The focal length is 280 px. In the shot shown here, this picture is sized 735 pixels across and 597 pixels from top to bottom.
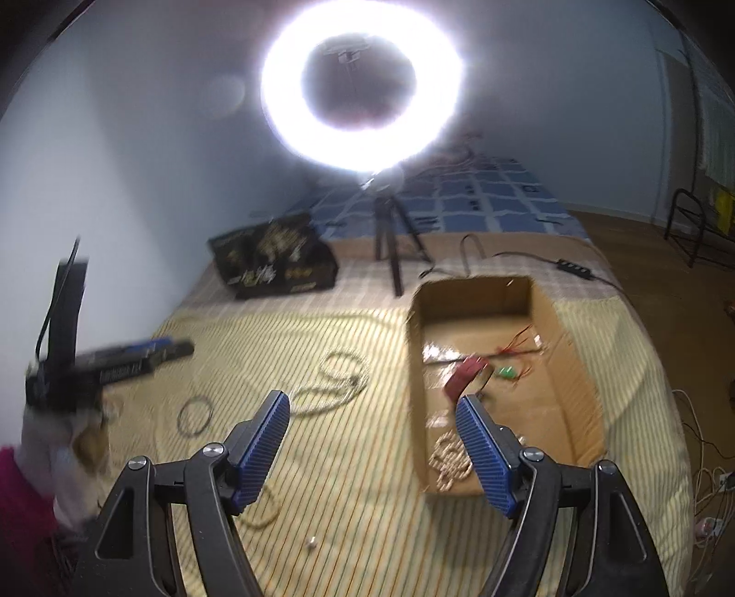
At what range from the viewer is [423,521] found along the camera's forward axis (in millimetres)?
207

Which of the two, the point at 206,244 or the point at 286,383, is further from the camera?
the point at 206,244

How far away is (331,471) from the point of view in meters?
0.263

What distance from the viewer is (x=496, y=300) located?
0.364 metres

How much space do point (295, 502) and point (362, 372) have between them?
17.8 centimetres

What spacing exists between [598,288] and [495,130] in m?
1.302

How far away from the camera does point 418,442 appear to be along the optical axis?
236mm

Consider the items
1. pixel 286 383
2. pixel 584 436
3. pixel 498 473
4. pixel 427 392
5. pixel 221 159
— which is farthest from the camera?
pixel 221 159

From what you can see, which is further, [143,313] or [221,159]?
[221,159]

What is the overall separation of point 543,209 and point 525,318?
0.547 metres

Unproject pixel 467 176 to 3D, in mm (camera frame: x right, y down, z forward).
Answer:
(395, -578, 988)

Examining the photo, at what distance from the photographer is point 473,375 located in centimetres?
25.1

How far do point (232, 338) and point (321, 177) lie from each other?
0.949 meters

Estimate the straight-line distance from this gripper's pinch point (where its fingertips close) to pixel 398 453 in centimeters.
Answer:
17.2

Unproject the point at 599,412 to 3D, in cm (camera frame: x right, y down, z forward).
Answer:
(20.4, 8.2, 17.8)

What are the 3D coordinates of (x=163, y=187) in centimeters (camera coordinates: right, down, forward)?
(-51.7, -33.3, 51.4)

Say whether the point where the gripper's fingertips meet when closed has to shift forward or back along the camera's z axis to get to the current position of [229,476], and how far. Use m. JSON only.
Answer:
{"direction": "back", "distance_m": 0.062}

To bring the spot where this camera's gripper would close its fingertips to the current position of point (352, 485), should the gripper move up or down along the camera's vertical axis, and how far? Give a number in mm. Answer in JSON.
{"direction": "down", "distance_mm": 129}

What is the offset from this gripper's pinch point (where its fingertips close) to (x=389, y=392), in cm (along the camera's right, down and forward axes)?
(2.2, 4.9, 19.6)

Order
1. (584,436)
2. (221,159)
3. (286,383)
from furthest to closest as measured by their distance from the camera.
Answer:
(221,159) → (286,383) → (584,436)

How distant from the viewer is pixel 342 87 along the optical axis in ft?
0.984

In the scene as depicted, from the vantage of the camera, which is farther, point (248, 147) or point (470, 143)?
point (470, 143)

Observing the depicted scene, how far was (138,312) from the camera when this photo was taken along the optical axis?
490mm

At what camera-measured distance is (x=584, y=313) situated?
1.103 ft

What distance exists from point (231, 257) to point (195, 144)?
1.464 feet

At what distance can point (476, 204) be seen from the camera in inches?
29.73

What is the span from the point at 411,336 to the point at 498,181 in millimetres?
928
